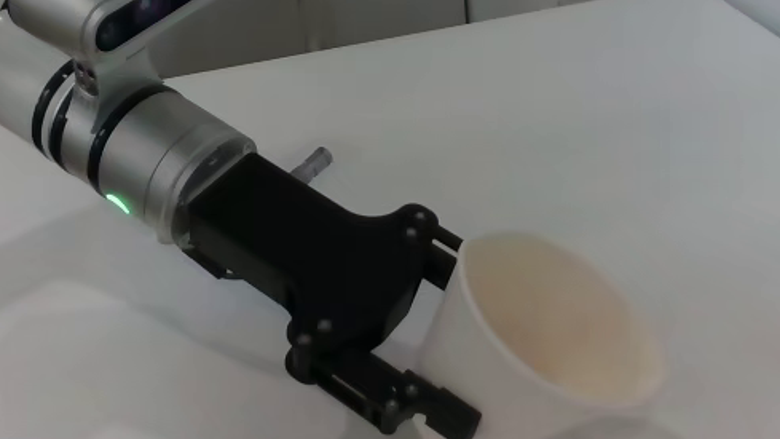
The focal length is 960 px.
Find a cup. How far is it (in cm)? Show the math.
Position in the image: (535, 342)
Edges: (420, 370), (626, 301)
Apparent size = sqrt((626 - 420)**2 + (370 - 301)**2) = 217 px
Physical size ~ 8.9 cm
Depth = focal length * physical size / apparent size = 960 * 8.9 / 217 = 39.4 cm
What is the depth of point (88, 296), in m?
0.534
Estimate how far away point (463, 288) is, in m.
0.353
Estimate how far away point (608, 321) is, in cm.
39.5
